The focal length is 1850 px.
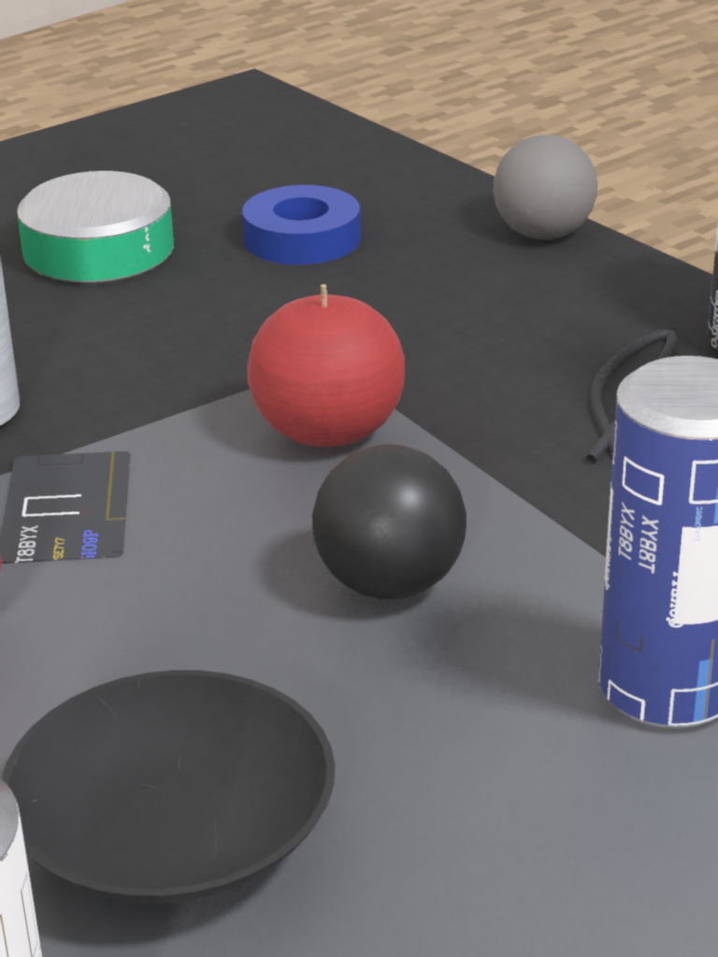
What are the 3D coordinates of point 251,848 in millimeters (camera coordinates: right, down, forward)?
(-37, 127, 634)

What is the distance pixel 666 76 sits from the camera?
305.7cm

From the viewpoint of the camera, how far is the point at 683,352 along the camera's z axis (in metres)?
0.941

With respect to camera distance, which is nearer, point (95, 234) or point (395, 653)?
point (395, 653)

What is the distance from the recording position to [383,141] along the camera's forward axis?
1.185m

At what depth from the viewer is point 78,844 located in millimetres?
637

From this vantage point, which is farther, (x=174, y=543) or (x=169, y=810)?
(x=174, y=543)

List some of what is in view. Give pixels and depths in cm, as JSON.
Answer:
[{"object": "can", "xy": [95, 227], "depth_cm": 99.9}, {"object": "ball", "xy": [389, 521], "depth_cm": 72.2}]

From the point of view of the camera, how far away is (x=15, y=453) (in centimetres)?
87.0

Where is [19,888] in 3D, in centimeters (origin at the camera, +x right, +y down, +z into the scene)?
(-8.6, 10.4, 46.9)

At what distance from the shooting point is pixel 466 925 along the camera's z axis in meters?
0.609

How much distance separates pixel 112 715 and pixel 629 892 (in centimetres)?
19.7

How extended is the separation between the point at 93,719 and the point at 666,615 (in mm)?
211

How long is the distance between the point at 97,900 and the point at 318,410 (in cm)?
27.8

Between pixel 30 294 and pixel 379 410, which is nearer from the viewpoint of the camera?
pixel 379 410

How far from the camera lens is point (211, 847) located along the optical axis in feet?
2.087

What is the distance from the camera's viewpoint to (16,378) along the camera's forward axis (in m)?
0.892

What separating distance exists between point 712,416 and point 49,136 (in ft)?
2.276
